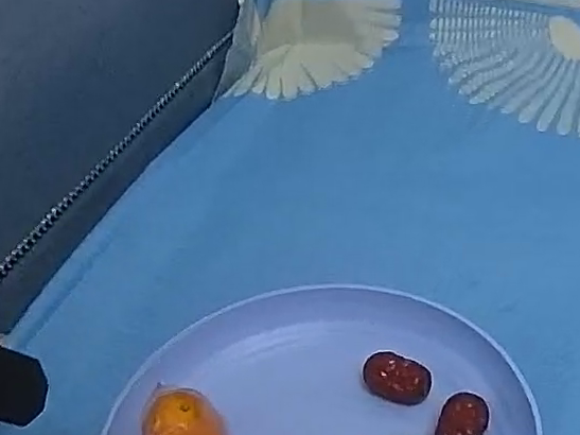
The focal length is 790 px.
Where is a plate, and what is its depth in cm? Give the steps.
Pixel: (280, 359)
Opposite edges: (106, 422), (536, 410)
Span in pixels = √((536 - 106)² + (422 - 410)²) = 430 px
True span ≈ 20.2 cm
Depth = focal length × true span / span in pixels = 790 × 20.2 / 430 = 37.1 cm
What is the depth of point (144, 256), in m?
0.481
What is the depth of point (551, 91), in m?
0.580
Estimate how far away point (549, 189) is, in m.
0.503
